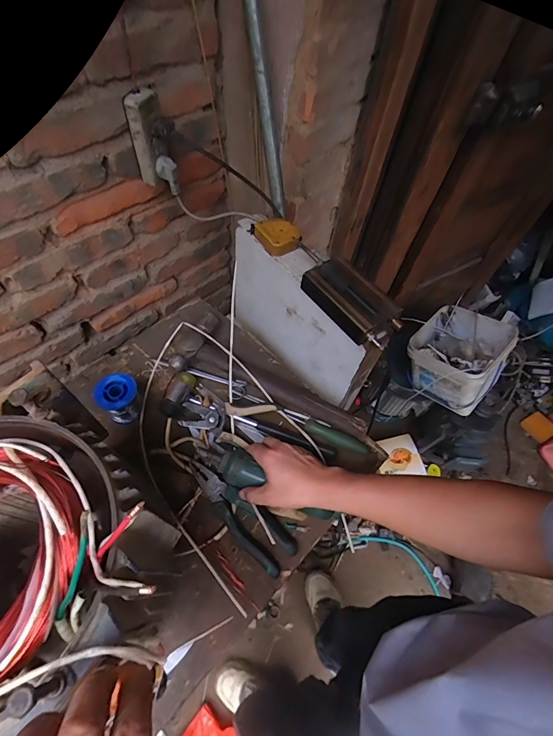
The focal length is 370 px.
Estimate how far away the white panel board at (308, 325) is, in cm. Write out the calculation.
Edge pixels: (235, 228), (377, 361)
Real size parallel to the image plane: about 39.0 cm
Size in the image = sqrt((377 - 235)^2 + (361 - 228)^2) = 195 px
Distance = focal length * real size / size in the image = 370 * 39.0 / 195 = 74.0 cm
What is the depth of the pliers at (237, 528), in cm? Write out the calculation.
Edge pixels: (198, 461), (276, 578)
Real size parallel to the image plane: about 20.3 cm
Size in the image = sqrt((276 - 198)^2 + (578 - 461)^2) = 141 px
Distance = focal length * real size / size in the image = 370 * 20.3 / 141 = 53.3 cm
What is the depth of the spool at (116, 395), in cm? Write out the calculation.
Edge pixels: (121, 372), (121, 424)
Real size parallel to the image plane: about 8.5 cm
Size in the image = 424 - 372 = 52 px
Distance = focal length * real size / size in the image = 370 * 8.5 / 52 = 60.5 cm
